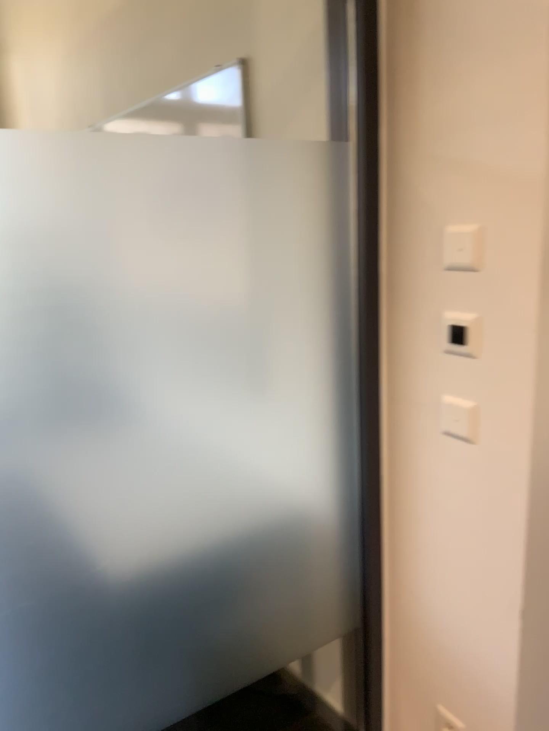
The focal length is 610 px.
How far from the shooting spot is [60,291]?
3.52 ft

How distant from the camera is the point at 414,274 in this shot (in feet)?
4.54

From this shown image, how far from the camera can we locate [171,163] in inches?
45.1

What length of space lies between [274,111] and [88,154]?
2.72 feet

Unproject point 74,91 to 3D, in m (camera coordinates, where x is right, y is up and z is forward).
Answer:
(-1.01, 1.35, 3.12)

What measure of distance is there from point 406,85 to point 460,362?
609 millimetres

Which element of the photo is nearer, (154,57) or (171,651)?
(171,651)

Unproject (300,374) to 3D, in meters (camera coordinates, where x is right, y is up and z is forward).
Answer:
(0.06, -0.04, 1.40)

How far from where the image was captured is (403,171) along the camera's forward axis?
4.48 ft

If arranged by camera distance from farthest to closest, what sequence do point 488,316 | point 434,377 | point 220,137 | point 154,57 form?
point 154,57
point 434,377
point 220,137
point 488,316

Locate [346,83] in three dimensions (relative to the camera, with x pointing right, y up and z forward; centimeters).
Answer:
(16, 62, 139)

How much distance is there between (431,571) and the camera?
1.49m

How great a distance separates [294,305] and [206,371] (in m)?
0.26

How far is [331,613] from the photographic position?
5.19 feet

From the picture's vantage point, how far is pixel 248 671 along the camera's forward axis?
1.48m

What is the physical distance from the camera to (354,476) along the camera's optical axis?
1564 millimetres

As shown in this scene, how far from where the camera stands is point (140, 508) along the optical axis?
4.01ft

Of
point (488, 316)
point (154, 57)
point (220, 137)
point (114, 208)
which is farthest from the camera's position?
point (154, 57)

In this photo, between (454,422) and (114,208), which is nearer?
(114,208)

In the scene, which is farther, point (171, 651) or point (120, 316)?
point (171, 651)

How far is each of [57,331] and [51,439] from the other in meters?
0.20

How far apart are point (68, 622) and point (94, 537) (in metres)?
0.17

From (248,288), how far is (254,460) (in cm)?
38
